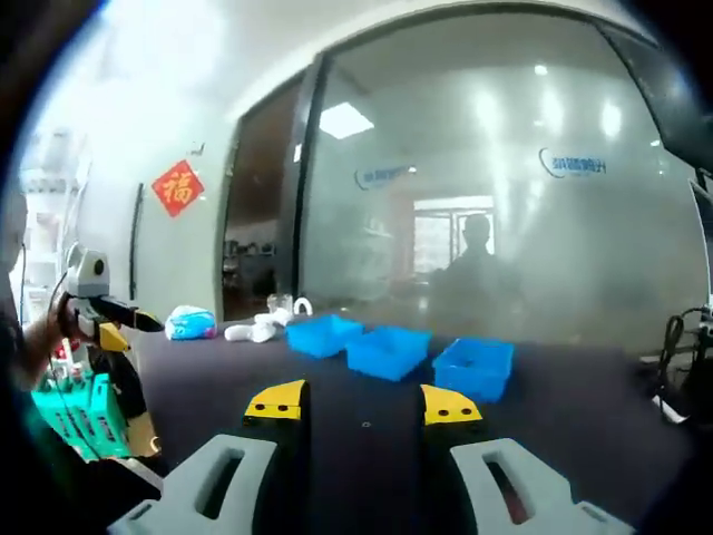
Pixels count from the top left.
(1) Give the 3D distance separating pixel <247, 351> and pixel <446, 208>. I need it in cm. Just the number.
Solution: 65
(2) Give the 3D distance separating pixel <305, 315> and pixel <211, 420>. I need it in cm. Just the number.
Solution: 69
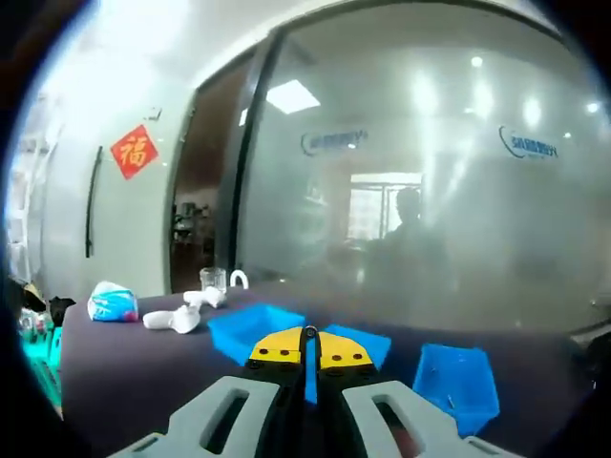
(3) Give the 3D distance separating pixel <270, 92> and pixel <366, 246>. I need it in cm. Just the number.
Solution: 79
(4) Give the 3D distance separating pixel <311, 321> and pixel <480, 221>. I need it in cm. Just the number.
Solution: 50
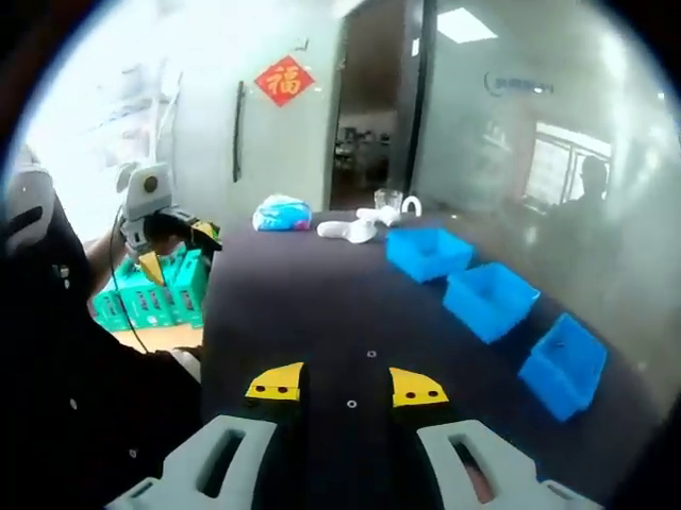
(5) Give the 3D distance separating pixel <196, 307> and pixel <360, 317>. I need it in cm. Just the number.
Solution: 113
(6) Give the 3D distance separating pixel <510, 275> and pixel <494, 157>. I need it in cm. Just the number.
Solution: 38
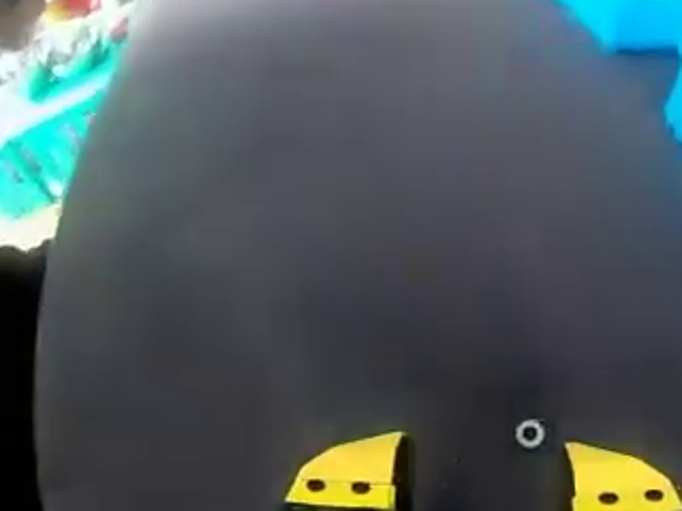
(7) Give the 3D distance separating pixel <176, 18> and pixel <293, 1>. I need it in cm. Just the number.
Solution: 11
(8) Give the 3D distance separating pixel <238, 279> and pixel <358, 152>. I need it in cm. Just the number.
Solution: 8
